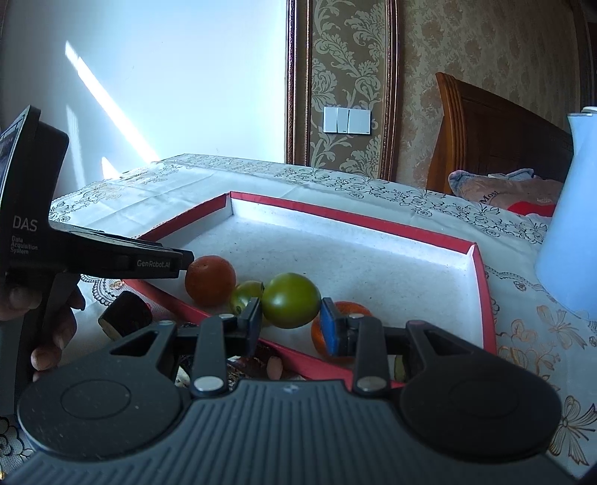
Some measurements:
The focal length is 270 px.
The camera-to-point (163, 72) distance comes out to 75.8 centimeters.
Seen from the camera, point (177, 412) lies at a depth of 4.5 centimeters.
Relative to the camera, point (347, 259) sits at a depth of 28.5 centimeters.
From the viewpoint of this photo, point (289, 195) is 45.8 centimeters away.
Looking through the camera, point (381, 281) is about 25.2 centimeters away.
